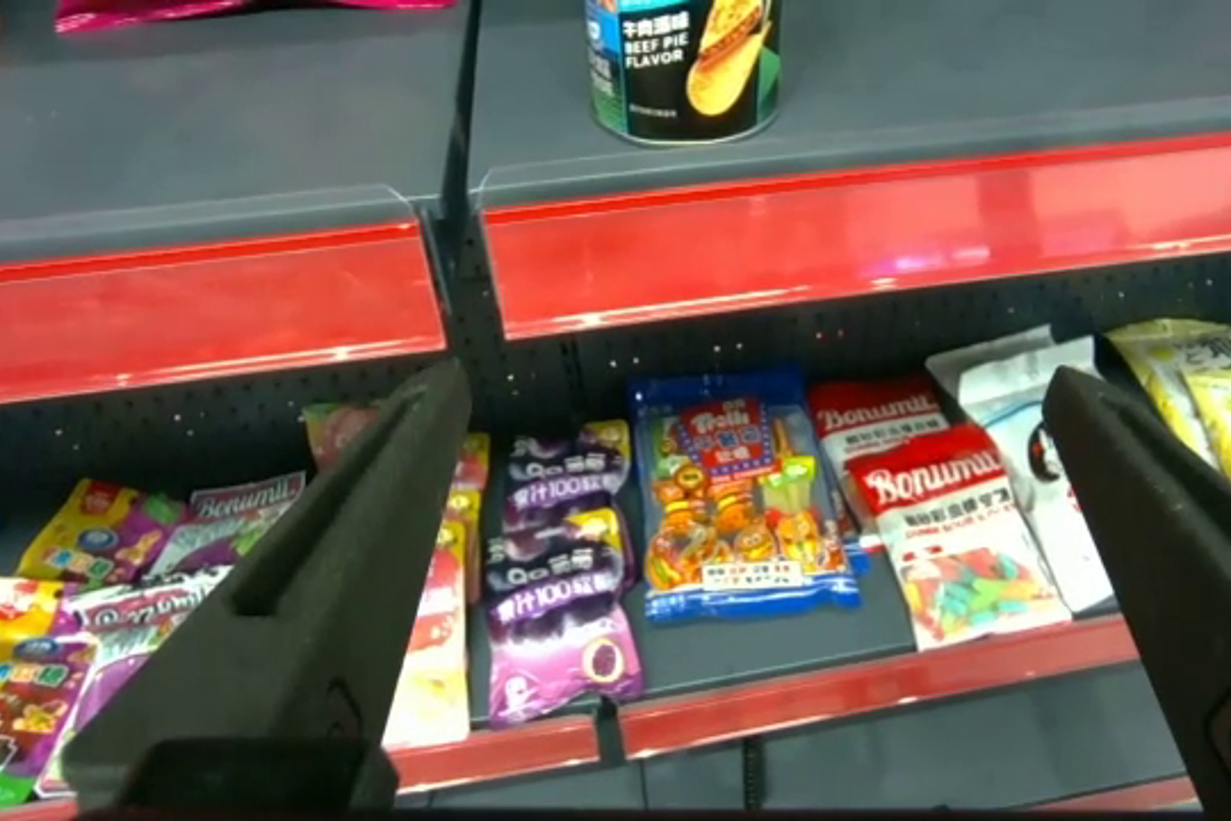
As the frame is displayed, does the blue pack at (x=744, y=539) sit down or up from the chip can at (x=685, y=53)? down
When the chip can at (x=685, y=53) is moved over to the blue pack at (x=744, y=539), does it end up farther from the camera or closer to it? farther
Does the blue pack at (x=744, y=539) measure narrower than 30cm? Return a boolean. True
